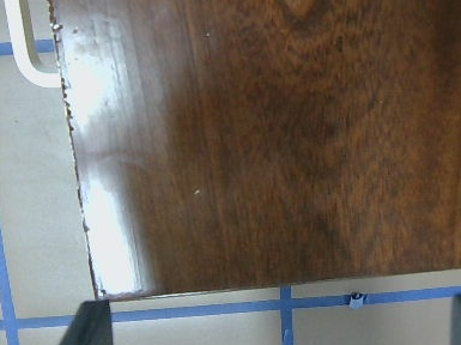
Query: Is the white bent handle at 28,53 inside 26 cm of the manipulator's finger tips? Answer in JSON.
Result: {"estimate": true}
